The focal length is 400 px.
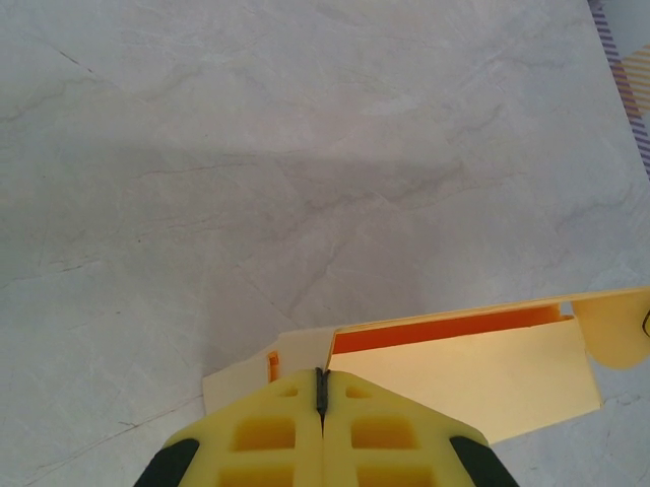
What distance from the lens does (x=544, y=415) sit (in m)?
0.160

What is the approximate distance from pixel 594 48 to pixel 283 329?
544 millimetres

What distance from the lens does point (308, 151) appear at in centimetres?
26.5

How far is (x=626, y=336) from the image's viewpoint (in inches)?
6.28

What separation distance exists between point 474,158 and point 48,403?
1.093 feet

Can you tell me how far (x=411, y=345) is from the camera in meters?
0.136

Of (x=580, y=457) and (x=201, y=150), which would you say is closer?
(x=201, y=150)

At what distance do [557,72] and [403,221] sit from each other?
1.019ft

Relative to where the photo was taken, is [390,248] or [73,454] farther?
[390,248]

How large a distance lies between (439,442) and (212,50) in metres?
0.261

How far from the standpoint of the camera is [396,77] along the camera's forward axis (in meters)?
0.321

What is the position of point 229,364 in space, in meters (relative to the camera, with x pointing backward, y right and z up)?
(-0.209, -0.047, -0.063)

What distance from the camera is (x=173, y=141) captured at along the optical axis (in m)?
0.226

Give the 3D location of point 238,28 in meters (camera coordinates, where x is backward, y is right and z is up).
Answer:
(-0.265, -0.054, 0.144)

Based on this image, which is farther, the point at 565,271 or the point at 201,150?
the point at 565,271

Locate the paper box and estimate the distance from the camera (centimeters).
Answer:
[467, 370], 14.6 centimeters

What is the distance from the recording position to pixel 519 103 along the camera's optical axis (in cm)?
39.1

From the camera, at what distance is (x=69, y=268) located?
18.8cm
